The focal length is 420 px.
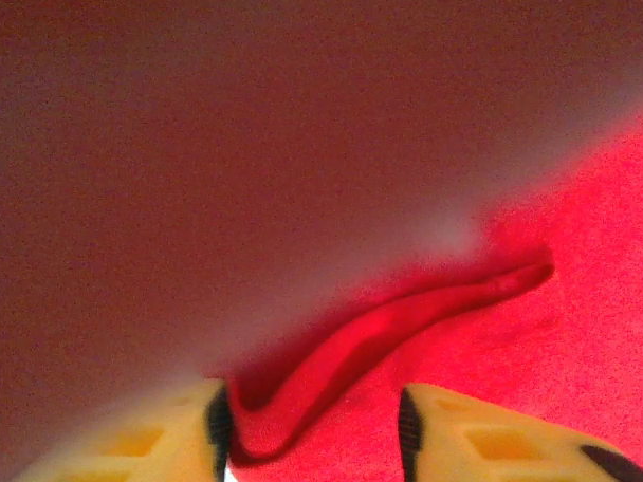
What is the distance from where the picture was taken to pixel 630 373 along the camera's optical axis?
133mm

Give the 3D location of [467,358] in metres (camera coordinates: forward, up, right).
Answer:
(0.111, -0.031, 0.039)

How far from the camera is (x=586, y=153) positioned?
0.108 m

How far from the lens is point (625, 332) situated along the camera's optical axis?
12.6cm

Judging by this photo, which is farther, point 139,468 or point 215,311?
point 215,311

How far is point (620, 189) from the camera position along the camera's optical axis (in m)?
0.111

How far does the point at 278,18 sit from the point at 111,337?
7.7 cm

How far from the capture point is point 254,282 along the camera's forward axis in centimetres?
9.6

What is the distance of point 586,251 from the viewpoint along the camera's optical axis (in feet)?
0.373

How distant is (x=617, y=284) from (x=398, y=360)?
68 millimetres

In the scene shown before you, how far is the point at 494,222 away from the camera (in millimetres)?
106

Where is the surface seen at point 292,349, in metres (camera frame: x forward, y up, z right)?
(0.101, -0.026, -0.007)

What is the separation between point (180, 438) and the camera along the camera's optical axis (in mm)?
64

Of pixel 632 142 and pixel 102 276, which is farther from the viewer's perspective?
pixel 632 142

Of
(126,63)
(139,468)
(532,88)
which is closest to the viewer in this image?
(139,468)

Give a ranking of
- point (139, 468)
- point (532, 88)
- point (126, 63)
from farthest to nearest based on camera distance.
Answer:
point (532, 88)
point (126, 63)
point (139, 468)

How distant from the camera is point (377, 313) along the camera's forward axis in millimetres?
102

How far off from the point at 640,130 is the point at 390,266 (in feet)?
0.245

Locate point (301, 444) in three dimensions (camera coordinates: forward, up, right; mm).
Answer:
(106, -52, -5)

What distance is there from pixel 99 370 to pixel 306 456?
2.18 inches

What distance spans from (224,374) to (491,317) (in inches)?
2.73

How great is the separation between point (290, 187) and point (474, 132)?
46 millimetres
